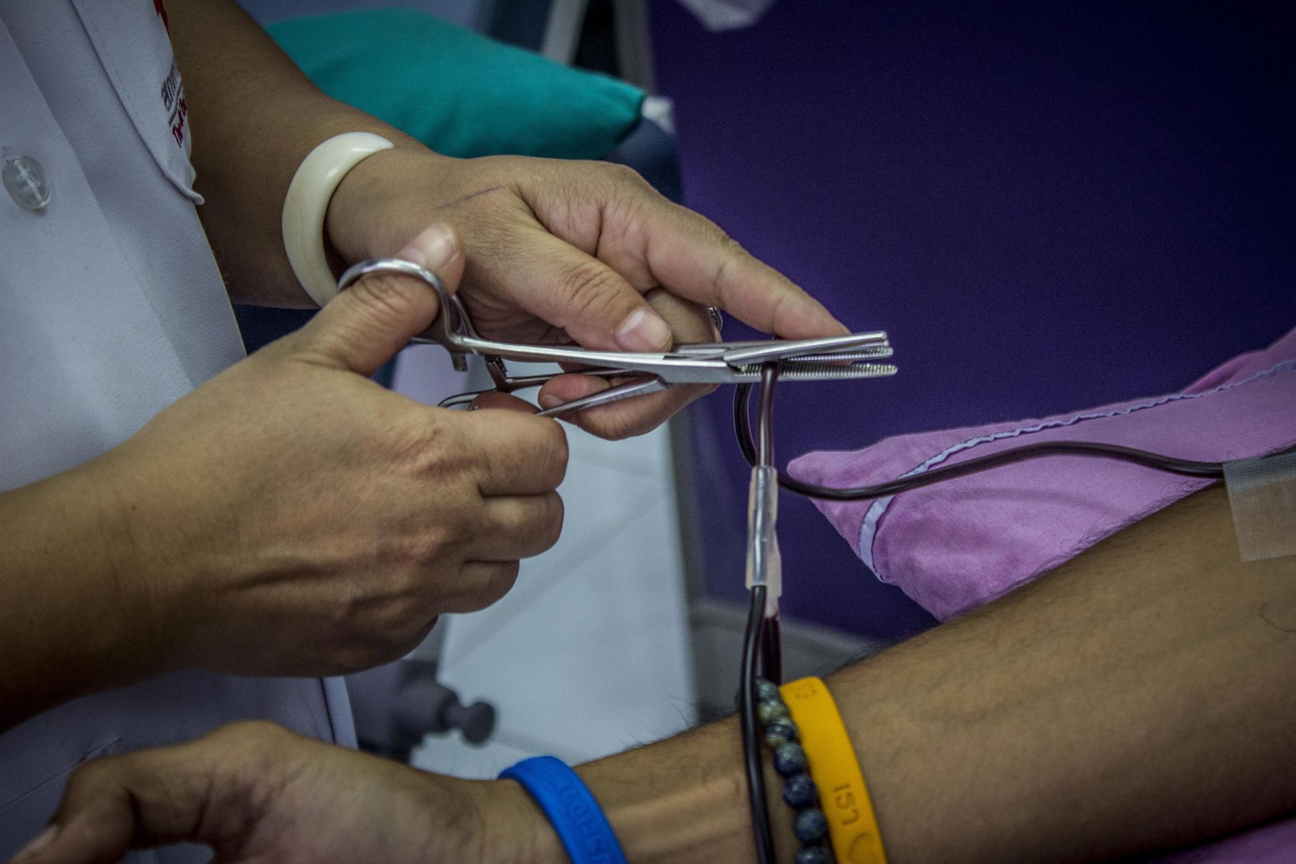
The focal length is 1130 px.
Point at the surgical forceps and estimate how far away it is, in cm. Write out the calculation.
Position in the image: (636, 363)
Endpoints: (337, 285), (889, 374)
Size in pixels = √((889 - 337)² + (374 - 285)²) = 559 px
Physical size ≈ 17.3 cm
Distance = focal length × physical size / size in pixels = 1130 × 17.3 / 559 = 35.0 cm
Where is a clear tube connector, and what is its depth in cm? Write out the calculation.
Position in the image: (763, 534)
Endpoints: (761, 465), (769, 609)
Size in pixels = √((769 - 761)² + (609 - 465)²) = 144 px
Physical size ≈ 4.0 cm
Distance = focal length × physical size / size in pixels = 1130 × 4.0 / 144 = 31.4 cm
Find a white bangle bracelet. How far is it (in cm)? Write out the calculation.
Position in the image: (316, 206)
Endpoints: (298, 281), (343, 132)
Size in pixels = √((343 - 298)² + (281 - 132)²) = 156 px
Physical size ≈ 5.5 cm
Distance = focal length × physical size / size in pixels = 1130 × 5.5 / 156 = 39.8 cm
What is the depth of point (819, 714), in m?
0.34
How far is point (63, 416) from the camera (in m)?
0.33
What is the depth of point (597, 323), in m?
0.37
